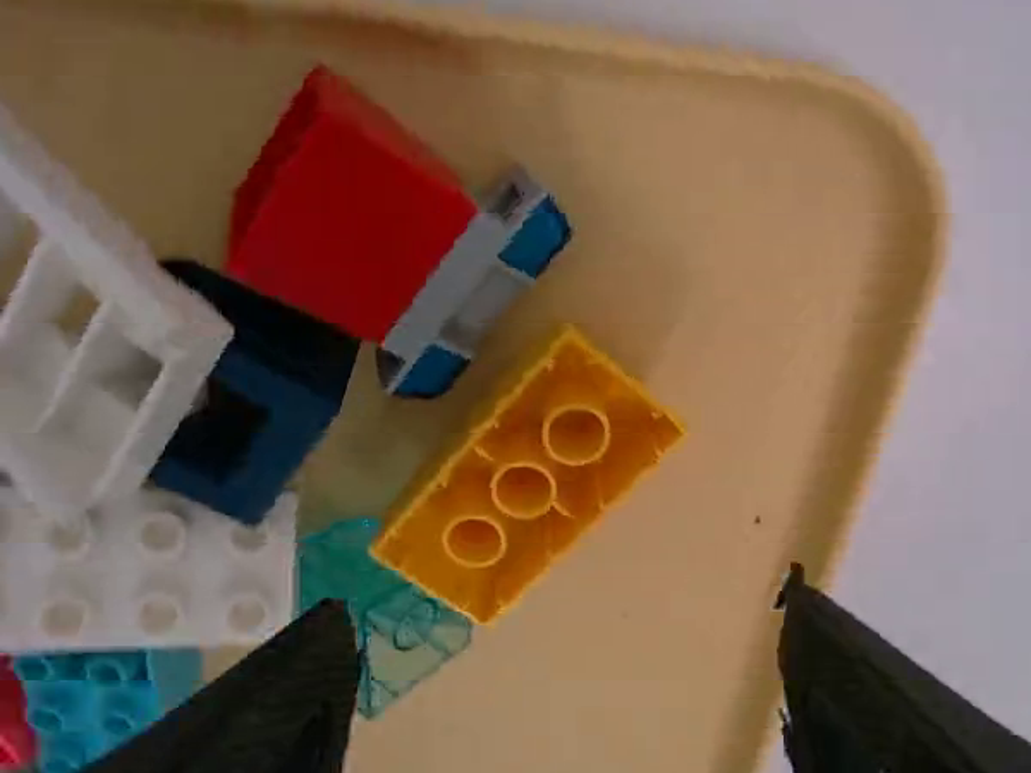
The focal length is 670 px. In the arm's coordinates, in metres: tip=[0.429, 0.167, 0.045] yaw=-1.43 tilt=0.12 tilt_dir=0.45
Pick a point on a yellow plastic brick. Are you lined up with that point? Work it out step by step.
Yellow plastic brick: pixel (567, 437)
Where the gripper would land: (575, 478)
Gap right in the image ≈ -0.002 m
Gap up in the image ≈ 0.009 m
Image right, in the arm's axes = (cos(yaw), sin(yaw)) = (cos(-1.43), sin(-1.43)) = (0.140, -0.990)
Image up, in the arm's axes = (-sin(yaw), cos(yaw)) = (0.990, 0.140)
Move = gap right · image right + gap up · image up = -0.002 · (0.140, -0.990) + 0.009 · (0.990, 0.140) = (0.009, 0.003) m
Target = tip + move = (0.429, 0.167) + (0.009, 0.003) = (0.438, 0.170) m
Distance to move = √(0.009² + 0.003²) = 0.009 m
Lined up (within 0.02 m)? 0.009 < 0.02, so yes
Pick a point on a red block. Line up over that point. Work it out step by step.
Red block: pixel (349, 210)
Where the gripper would land: (575, 478)
Gap right in the image ≈ -0.038 m
Gap up in the image ≈ 0.054 m
Image right, in the arm's axes = (cos(yaw), sin(yaw)) = (cos(-1.43), sin(-1.43)) = (0.140, -0.990)
Image up, in the arm's axes = (-sin(yaw), cos(yaw)) = (0.990, 0.140)
Move = gap right · image right + gap up · image up = -0.038 · (0.140, -0.990) + 0.054 · (0.990, 0.140) = (0.048, 0.045) m
Target = tip + move = (0.429, 0.167) + (0.048, 0.045) = (0.477, 0.212) m
Distance to move = √(0.048² + 0.045²) = 0.066 m
Lined up to begin with (within 0.02 m)? 0.066 ≥ 0.02, so no
